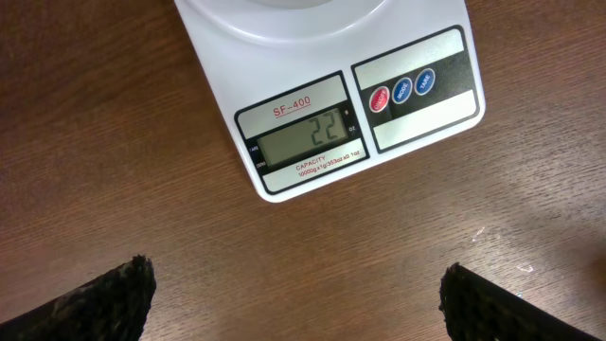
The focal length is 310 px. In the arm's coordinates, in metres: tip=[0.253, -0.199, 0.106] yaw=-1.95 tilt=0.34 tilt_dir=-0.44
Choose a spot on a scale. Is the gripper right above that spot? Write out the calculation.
Scale: pixel (344, 76)
Spot straight below the gripper: (298, 201)
Error right in the image ≈ 0.026 m
Error up in the image ≈ 0.079 m
Image right, in the arm's axes = (cos(yaw), sin(yaw)) = (cos(-1.95), sin(-1.95)) = (-0.370, -0.929)
Image up, in the arm's axes = (-sin(yaw), cos(yaw)) = (0.929, -0.370)
Move = error right * image right + error up * image up = 0.026 * (-0.370, -0.929) + 0.079 * (0.929, -0.370) = (0.064, -0.053) m
Goal = tip + move = (0.253, -0.199) + (0.064, -0.053) = (0.317, -0.252) m
Distance to move = sqrt(0.064^2 + (-0.053)^2) = 0.083 m
Lined up (within 0.02 m)? 0.083 >= 0.02, so no
